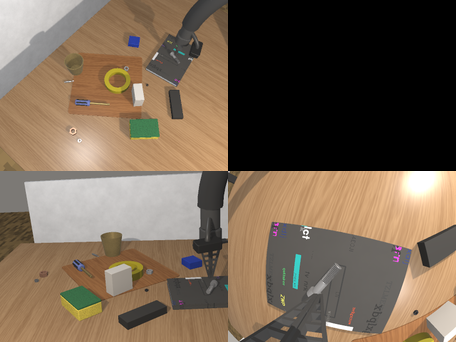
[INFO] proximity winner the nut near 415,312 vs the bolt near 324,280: The bolt
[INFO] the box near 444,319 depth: 11.5cm
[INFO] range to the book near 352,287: 14.9cm
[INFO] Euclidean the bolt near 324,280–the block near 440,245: 19.2cm
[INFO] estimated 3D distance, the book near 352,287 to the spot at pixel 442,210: 23.4cm
